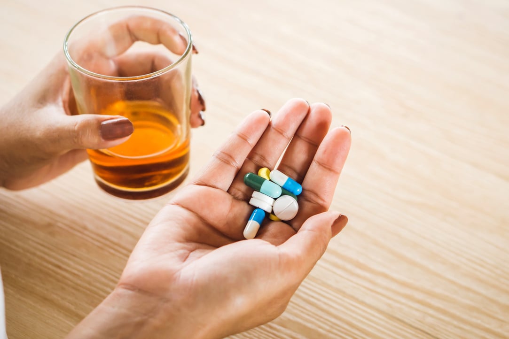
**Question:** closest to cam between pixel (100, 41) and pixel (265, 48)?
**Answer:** pixel (100, 41)

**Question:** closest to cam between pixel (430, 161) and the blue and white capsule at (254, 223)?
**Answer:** blue and white capsule at (254, 223)

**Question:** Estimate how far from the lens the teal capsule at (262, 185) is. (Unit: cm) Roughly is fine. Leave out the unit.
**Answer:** 38

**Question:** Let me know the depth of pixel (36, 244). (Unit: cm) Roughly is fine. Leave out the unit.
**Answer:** 40

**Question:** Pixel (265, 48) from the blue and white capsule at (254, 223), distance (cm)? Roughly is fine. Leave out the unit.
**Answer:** 19

